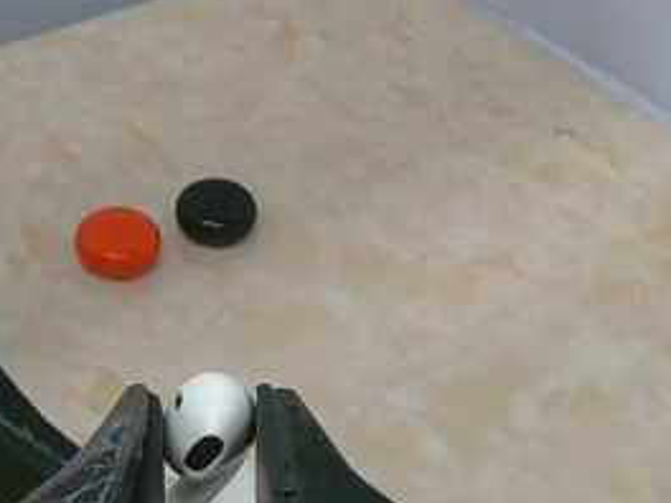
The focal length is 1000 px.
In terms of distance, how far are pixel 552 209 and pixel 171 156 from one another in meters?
0.25

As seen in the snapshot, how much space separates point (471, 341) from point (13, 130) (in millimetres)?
328

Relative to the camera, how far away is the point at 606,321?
58.7 cm

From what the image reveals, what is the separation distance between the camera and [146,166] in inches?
25.11

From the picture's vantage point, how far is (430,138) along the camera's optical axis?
2.296 ft

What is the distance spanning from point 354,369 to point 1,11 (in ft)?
1.43

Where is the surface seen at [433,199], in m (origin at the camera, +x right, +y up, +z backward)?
(0.061, 0.033, -0.649)

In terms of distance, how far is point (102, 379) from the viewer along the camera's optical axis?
0.50 m

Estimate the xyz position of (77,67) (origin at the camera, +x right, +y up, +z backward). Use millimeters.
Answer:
(-187, 133, -710)

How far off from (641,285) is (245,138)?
0.882 feet

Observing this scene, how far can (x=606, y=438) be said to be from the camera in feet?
1.71

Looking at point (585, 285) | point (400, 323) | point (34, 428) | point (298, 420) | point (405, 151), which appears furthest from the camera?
point (405, 151)

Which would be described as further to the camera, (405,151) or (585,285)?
(405,151)

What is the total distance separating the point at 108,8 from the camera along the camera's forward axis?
2.733 ft

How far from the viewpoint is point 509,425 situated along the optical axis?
0.52m

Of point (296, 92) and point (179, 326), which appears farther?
point (296, 92)

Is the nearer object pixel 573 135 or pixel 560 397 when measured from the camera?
pixel 560 397

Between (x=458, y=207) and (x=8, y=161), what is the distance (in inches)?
11.38

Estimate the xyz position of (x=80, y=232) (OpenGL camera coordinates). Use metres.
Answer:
(-0.146, 0.011, -0.558)

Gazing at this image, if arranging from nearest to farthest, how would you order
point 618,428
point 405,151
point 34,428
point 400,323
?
point 34,428
point 618,428
point 400,323
point 405,151

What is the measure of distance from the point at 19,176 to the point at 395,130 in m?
0.26

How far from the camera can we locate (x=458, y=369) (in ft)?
1.78

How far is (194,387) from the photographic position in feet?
0.45
